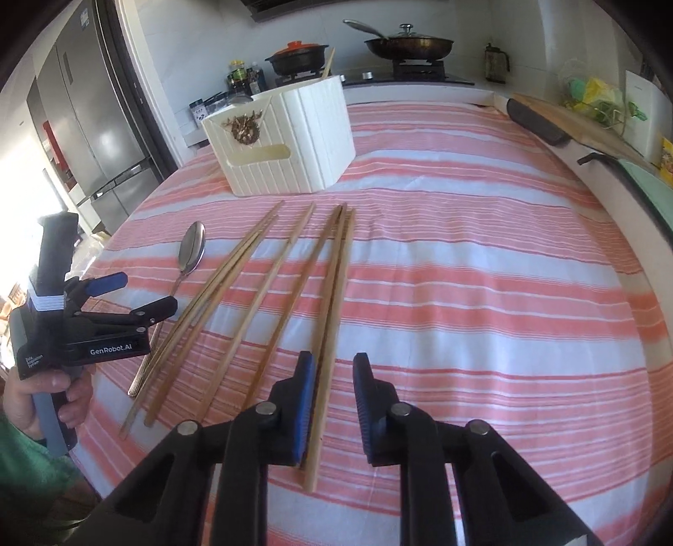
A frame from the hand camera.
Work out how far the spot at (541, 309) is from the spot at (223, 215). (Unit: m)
0.341 metres.
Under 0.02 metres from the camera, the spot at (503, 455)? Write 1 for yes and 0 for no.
0
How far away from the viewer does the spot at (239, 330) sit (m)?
0.177 metres.
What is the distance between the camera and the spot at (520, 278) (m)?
0.156 metres.
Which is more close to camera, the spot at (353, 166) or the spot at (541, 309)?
The spot at (541, 309).
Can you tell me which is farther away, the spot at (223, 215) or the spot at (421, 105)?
The spot at (421, 105).
